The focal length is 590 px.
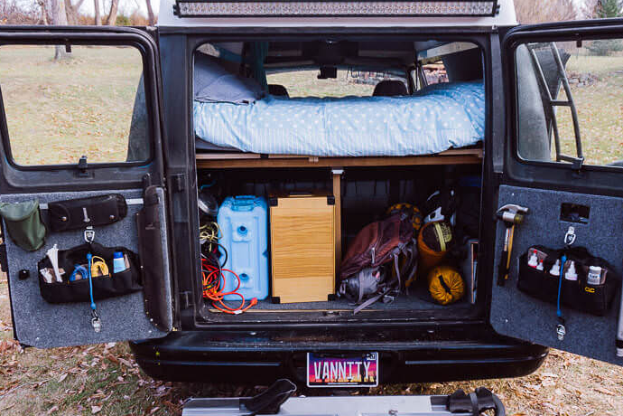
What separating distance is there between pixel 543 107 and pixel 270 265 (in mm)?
1797

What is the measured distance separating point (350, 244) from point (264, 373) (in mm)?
1326

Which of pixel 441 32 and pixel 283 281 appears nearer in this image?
pixel 441 32

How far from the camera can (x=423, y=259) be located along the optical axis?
11.6 feet

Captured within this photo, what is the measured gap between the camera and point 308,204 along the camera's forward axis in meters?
3.46

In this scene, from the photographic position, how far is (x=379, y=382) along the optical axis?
2826mm

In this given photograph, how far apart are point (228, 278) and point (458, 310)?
1.37 metres

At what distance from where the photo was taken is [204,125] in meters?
3.24

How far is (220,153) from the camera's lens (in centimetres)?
329

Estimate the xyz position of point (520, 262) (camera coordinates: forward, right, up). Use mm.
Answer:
(2709, 975, -255)

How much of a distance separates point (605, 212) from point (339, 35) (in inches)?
56.8

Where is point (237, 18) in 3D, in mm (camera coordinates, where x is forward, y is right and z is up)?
(2802, -343, 875)

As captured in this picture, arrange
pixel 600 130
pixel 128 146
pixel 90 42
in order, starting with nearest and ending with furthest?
1. pixel 90 42
2. pixel 128 146
3. pixel 600 130

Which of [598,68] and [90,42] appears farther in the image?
[598,68]

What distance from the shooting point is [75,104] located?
13746 millimetres

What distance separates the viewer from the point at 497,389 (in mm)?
3565

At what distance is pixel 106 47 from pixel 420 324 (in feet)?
6.40

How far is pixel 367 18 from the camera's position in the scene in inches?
111

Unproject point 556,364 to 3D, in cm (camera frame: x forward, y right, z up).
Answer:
(387, 165, -106)

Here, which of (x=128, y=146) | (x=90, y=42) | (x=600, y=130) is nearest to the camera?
(x=90, y=42)

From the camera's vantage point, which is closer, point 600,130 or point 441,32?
point 441,32

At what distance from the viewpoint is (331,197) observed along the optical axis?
137 inches

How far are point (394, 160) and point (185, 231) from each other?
1.23 metres
